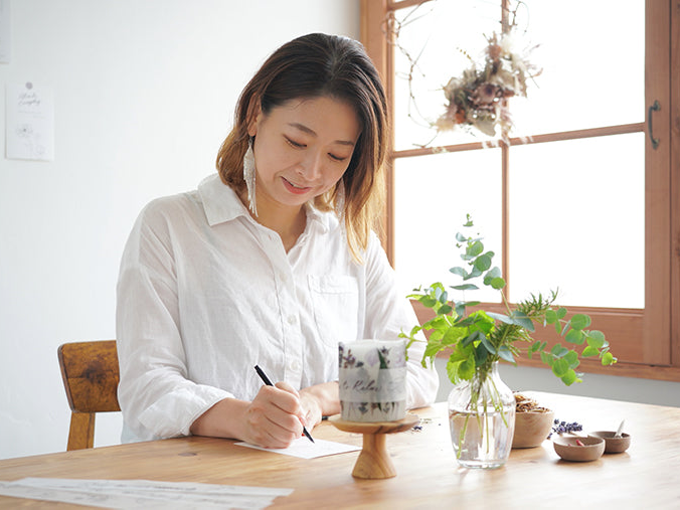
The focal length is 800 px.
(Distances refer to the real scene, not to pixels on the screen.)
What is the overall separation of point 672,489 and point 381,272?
1.01m

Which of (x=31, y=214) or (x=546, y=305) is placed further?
(x=31, y=214)

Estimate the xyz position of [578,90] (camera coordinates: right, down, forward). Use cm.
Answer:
(86, -59, 287)

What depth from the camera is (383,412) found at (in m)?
1.06

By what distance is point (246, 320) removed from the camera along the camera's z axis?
169cm

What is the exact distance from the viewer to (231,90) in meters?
3.35

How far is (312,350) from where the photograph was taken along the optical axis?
5.81 ft

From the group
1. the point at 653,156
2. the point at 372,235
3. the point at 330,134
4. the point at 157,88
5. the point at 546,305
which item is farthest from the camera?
the point at 157,88

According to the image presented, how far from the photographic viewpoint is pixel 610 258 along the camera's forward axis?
277 cm

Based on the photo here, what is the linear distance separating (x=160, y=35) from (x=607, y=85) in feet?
5.52

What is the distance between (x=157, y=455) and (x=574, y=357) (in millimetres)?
665

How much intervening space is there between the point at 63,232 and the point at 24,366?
0.48 m

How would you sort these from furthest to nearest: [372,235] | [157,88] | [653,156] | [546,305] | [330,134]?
1. [157,88]
2. [653,156]
3. [372,235]
4. [330,134]
5. [546,305]

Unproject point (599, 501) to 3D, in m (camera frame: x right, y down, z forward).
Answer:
(0.33, 0.31, 1.01)

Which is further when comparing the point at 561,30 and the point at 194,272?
the point at 561,30

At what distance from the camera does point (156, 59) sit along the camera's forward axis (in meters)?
3.12

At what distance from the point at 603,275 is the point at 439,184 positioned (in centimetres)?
86

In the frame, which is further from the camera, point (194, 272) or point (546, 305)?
point (194, 272)

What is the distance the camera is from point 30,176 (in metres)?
2.76

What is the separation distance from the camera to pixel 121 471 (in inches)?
45.8

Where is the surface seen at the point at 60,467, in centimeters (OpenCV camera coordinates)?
(-42, 32, 120)

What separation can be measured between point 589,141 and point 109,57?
1772mm

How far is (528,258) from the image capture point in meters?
3.05
